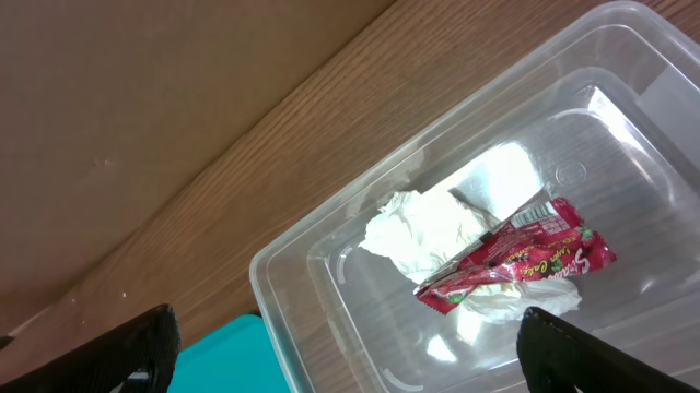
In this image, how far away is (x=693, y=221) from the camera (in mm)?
243

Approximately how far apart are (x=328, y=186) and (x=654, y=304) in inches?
11.51

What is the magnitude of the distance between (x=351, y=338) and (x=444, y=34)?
31.6cm

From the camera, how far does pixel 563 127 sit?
11.19 inches

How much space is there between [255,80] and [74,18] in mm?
163

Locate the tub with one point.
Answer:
(295, 272)

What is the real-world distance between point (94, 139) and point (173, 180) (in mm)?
135

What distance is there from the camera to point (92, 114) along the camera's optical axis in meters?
0.33

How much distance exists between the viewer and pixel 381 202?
1.070 ft

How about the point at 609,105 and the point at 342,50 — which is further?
the point at 342,50

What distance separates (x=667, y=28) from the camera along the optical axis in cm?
17.9

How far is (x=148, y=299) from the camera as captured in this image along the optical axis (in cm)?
53.7

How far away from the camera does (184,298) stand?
19.56 inches

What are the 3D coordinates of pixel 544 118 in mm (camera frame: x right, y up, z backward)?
(163, 63, -291)

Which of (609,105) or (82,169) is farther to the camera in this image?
(82,169)

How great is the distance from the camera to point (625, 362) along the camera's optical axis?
0.06 metres

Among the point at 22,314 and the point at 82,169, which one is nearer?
the point at 82,169

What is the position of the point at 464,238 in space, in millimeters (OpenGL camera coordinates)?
(94, -35, -283)
